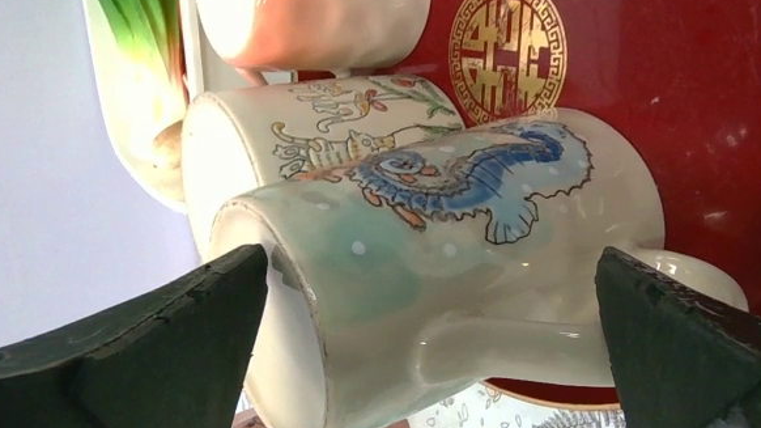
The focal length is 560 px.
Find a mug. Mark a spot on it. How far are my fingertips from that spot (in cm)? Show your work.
Where the fingertips would meet: at (428, 256), depth ≈ 14.9 cm
Mug: at (436, 241), depth ≈ 14.7 cm
Forward = object depth - fingertip depth = 14.7 - 14.9 = -0.2 cm
Right of the fingertips ≈ 0.2 cm
Down from the fingertips ≈ -0.4 cm
Distance = sqrt(forward^2 + right^2 + down^2) = sqrt((-0.2)^2 + 0.2^2 + (-0.4)^2) = 0.5 cm
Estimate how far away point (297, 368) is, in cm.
14.0
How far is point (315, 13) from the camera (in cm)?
24.4
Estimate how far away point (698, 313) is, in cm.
9.4
